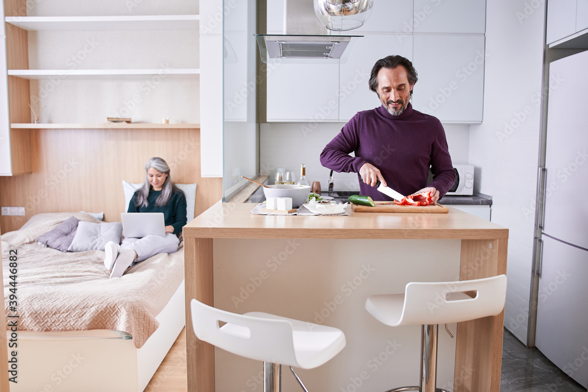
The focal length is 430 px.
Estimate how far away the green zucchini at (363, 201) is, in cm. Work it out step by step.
Opposite edges: (347, 198), (373, 201)
True size ≈ 10.3 cm
Size in the image = √((373 - 347)² + (201 - 198)²) = 26 px
Depth = focal length · true size / size in the image = 430 · 10.3 / 26 = 170.3 cm
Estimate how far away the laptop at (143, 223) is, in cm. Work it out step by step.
Opposite edges: (122, 225), (164, 225)
True size ≈ 30.2 cm
Size in the image = 164 - 122 = 42 px
Depth = focal length · true size / size in the image = 430 · 30.2 / 42 = 309.2 cm
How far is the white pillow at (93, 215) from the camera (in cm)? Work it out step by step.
Opposite edges: (79, 212), (103, 212)
True size ≈ 20.3 cm
Size in the image = 103 - 79 = 24 px
Depth = focal length · true size / size in the image = 430 · 20.3 / 24 = 363.7 cm
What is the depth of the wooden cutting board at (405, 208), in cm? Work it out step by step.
Opposite edges: (351, 206), (447, 207)
True size ≈ 36.9 cm
Size in the image = √((447 - 351)² + (207 - 206)²) = 96 px
Depth = focal length · true size / size in the image = 430 · 36.9 / 96 = 165.3 cm
